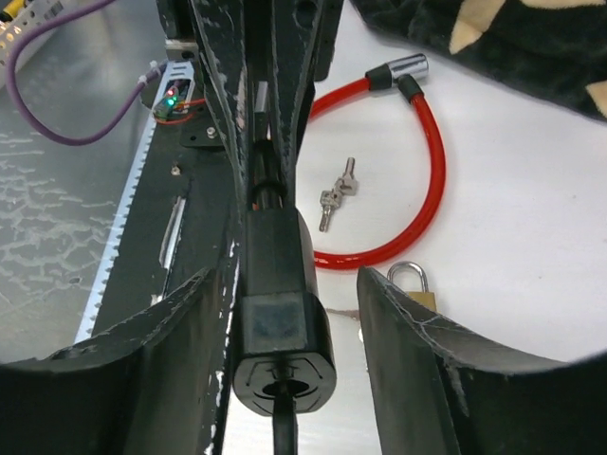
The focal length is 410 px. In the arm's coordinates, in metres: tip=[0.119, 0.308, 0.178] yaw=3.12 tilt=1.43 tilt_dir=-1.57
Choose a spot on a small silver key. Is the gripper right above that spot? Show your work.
Small silver key: at (346, 185)
Spot straight below the gripper: (288, 274)
Offset right in the picture ≈ 0.031 m
Offset up in the picture ≈ 0.160 m
Picture right, in the arm's axes = (cos(yaw), sin(yaw)) = (cos(3.12), sin(3.12)) = (-1.000, 0.022)
Picture up, in the arm's axes = (-sin(yaw), cos(yaw)) = (-0.022, -1.000)
Move = offset right * picture right + offset up * picture up = 0.031 * (-1.000, 0.022) + 0.160 * (-0.022, -1.000) = (-0.035, -0.159) m
Goal = tip + move = (0.119, 0.308) + (-0.035, -0.159) = (0.084, 0.149) m
Length of the move = sqrt((-0.035)^2 + (-0.159)^2) = 0.163 m
Lined up (within 0.02 m)? 0.163 >= 0.02, so no
